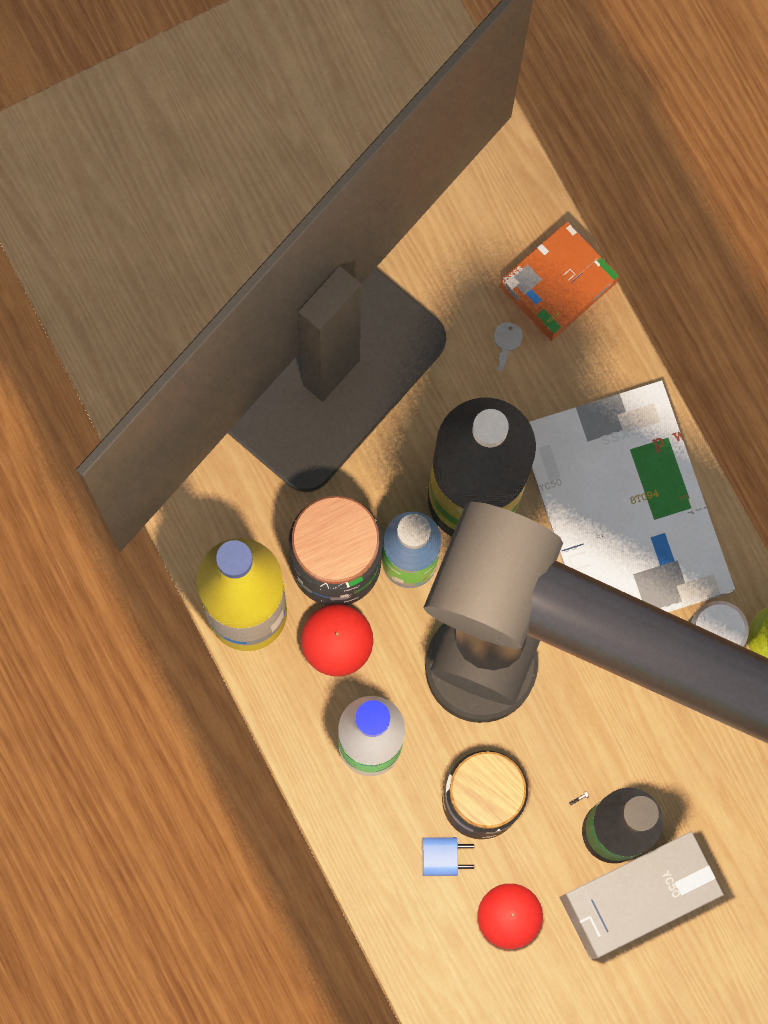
Operator: Width across the jar near 335,550, please. (Unit: m)
Robot: 0.08 meters
Operator: Estimate the camera's range to the jar near 335,550. (Unit: m)
Robot: 2.34 meters
Operator: Calculate the distance from the key near 507,340 to the monitor near 317,309. (Unit: m)
Robot: 0.33 meters
Operator: Give the depth of the monitor near 317,309 relative to the camera. (Unit: m)
Robot: 2.22 meters
